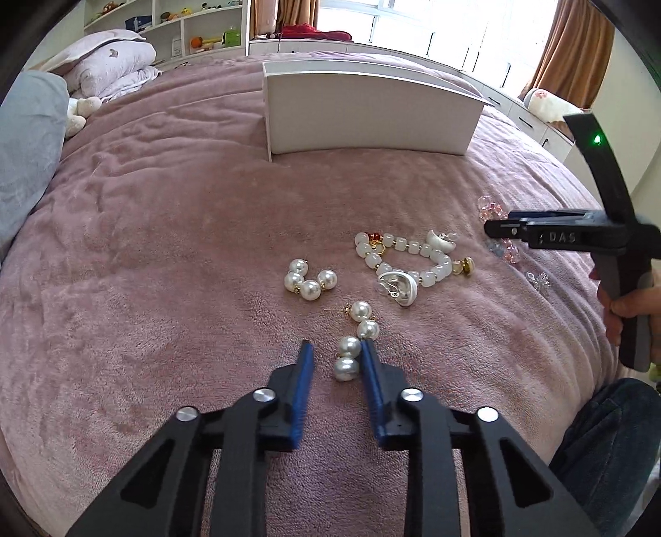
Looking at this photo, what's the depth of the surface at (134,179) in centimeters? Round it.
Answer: 23 centimeters
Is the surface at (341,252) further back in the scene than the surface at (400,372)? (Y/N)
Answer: Y
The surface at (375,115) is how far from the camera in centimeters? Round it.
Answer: 23 centimeters
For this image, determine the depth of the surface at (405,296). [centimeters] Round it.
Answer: 15 centimeters
